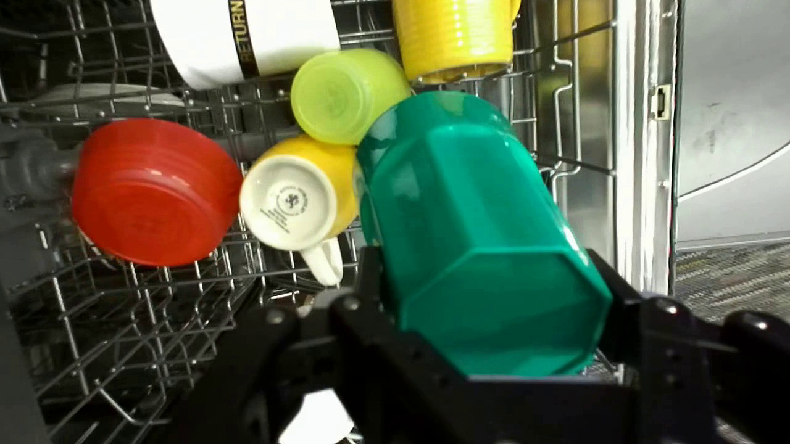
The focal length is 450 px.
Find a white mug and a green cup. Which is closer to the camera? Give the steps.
White mug: at (234, 41), depth ≈ 31.2 cm
Green cup: at (500, 293), depth ≈ 12.9 cm
Depths: 12.9 < 31.2
Closer to the camera: green cup
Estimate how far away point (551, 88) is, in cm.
47.2
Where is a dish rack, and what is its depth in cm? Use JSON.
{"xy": [116, 324], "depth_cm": 43.3}
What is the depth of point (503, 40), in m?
0.320
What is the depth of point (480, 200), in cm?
14.1
